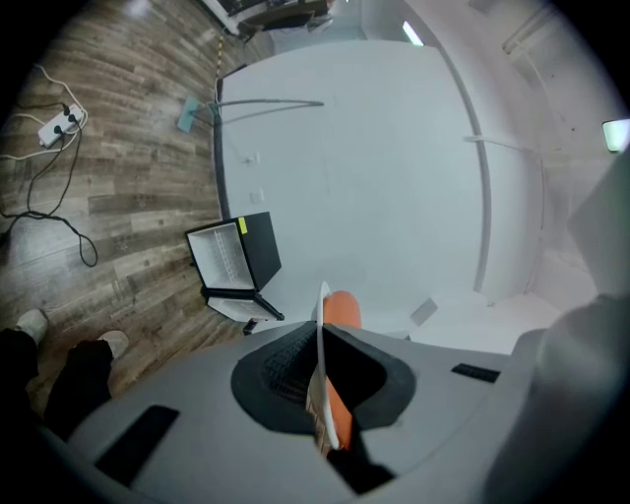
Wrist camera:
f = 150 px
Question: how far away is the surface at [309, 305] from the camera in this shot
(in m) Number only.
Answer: 1.180

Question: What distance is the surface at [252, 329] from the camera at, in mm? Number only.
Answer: 1198

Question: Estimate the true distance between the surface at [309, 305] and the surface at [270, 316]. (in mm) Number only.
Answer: 346

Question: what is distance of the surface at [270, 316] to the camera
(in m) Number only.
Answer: 0.957

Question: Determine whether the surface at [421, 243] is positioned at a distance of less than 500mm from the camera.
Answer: no

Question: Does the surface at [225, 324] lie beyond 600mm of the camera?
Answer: yes

